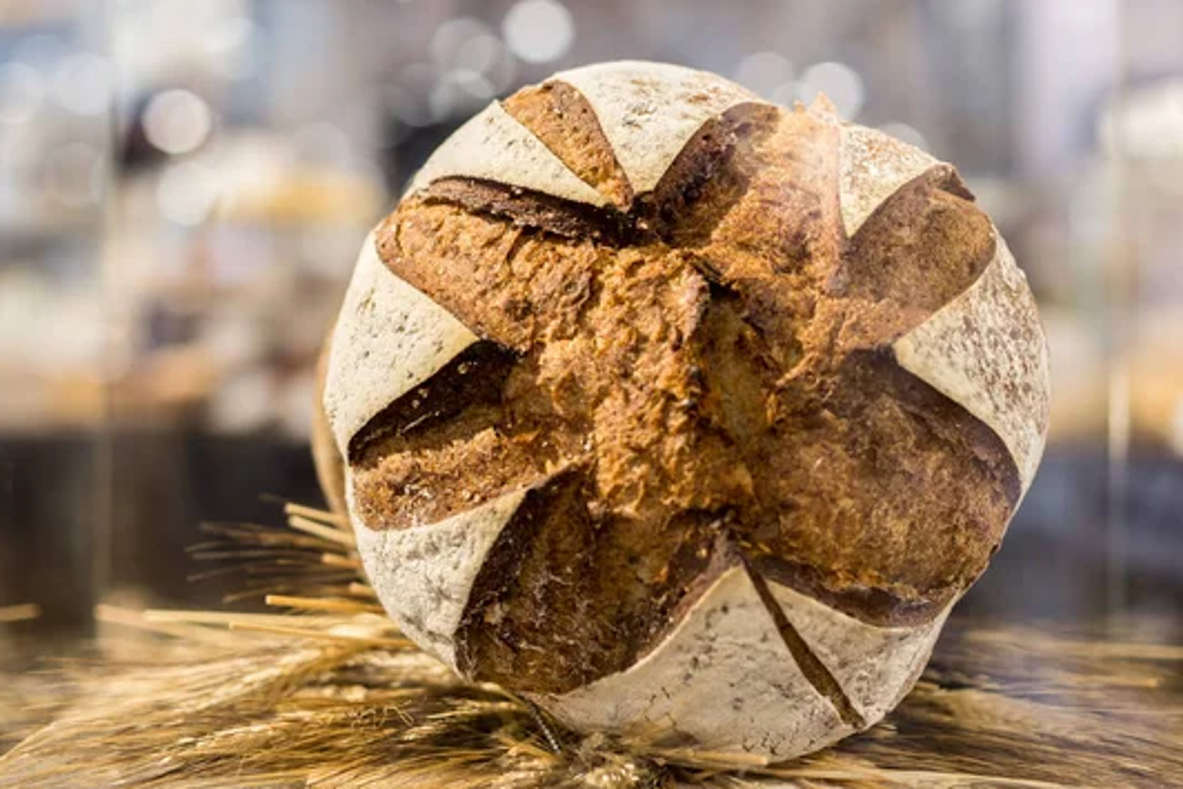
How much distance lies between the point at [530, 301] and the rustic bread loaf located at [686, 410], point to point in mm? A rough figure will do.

67 millimetres.

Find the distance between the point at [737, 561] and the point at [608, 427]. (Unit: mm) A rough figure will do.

60 millimetres.

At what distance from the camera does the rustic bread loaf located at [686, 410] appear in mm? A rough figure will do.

554 millimetres.

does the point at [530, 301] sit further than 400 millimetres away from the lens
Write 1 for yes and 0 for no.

1

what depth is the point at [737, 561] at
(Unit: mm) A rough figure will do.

554 millimetres.

